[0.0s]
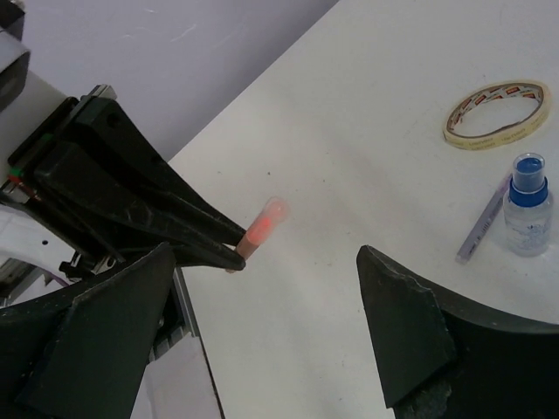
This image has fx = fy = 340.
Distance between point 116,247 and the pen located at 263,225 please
Approximately 96 millimetres.
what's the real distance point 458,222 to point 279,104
Approximately 385 millimetres.
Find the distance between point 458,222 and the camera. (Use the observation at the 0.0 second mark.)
Approximately 355 millimetres.
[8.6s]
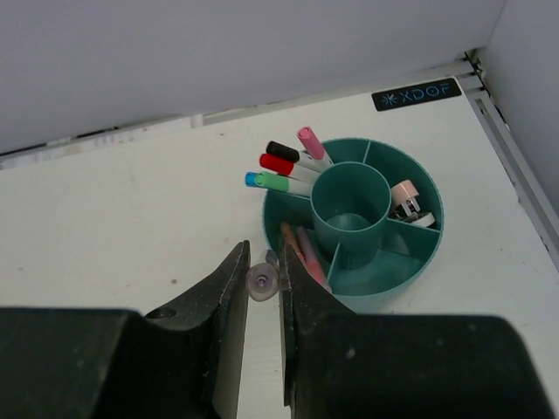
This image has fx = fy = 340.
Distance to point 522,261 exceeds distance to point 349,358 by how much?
Approximately 306 millimetres.
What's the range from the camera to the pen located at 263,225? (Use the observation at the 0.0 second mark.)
Approximately 182 millimetres.
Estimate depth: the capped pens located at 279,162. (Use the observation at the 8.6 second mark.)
Approximately 297 millimetres.
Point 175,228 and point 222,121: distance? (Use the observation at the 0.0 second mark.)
Approximately 542 millimetres.
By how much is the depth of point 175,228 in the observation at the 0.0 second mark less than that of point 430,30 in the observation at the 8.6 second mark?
240 millimetres.
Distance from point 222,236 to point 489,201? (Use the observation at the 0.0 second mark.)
Approximately 280 millimetres.
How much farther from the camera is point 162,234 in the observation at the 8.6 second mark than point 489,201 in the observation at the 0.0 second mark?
69 millimetres.
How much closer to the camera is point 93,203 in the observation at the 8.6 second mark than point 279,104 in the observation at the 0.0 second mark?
170 millimetres.
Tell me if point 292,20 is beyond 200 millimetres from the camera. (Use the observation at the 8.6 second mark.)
Yes.
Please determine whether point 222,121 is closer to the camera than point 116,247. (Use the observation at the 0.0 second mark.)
No.
